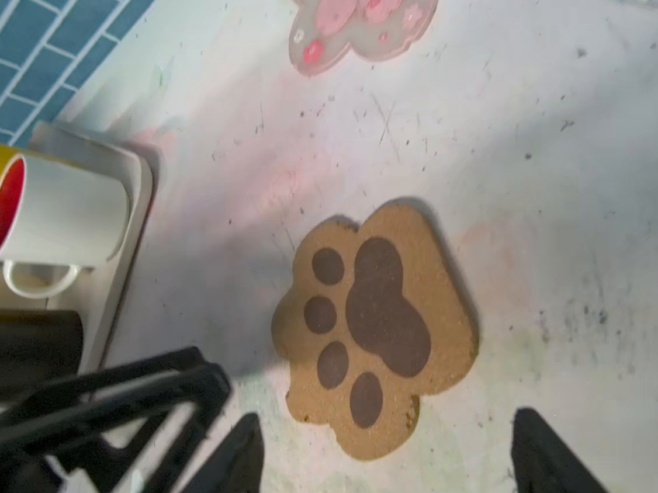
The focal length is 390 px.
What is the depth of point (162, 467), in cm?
13.3
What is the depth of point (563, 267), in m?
0.166
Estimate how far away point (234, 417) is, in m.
0.259
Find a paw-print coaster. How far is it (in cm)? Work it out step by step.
Position in the image: (375, 333)
Endpoints: (319, 226), (411, 432)
Apparent size = sqrt((411 - 319)^2 + (432 - 226)^2) = 226 px
Real size: about 11.8 cm
Depth = focal length * real size / apparent size = 390 * 11.8 / 226 = 20.4 cm
